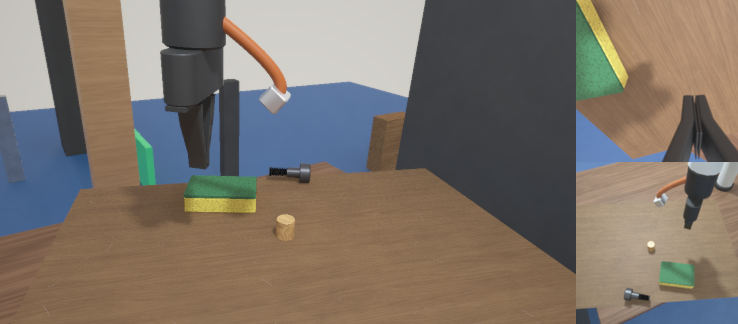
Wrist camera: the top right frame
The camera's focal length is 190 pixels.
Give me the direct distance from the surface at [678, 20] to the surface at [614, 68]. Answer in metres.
0.090 metres
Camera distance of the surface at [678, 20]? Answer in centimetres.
20.6 centimetres
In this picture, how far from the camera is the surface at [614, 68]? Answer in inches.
8.7 inches
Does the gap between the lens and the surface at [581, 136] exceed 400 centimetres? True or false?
false
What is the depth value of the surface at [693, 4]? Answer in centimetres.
19.5 centimetres
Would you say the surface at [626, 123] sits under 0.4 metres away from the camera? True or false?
true
